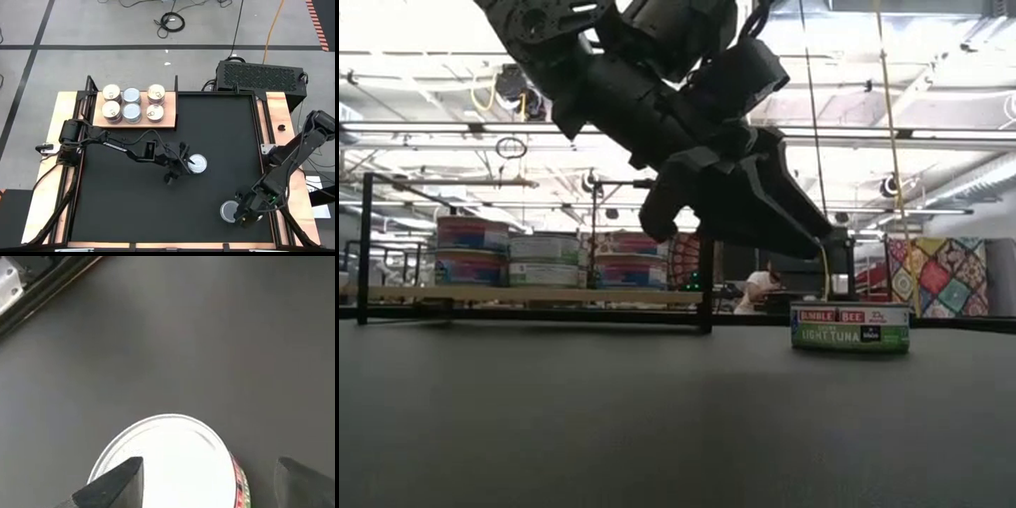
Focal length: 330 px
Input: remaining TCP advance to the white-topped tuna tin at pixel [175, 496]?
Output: approximately 3.6 centimetres
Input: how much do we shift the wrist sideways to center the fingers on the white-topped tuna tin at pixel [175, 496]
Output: 1.4 centimetres left
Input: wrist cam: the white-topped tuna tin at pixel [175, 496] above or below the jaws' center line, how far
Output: 3.3 centimetres down
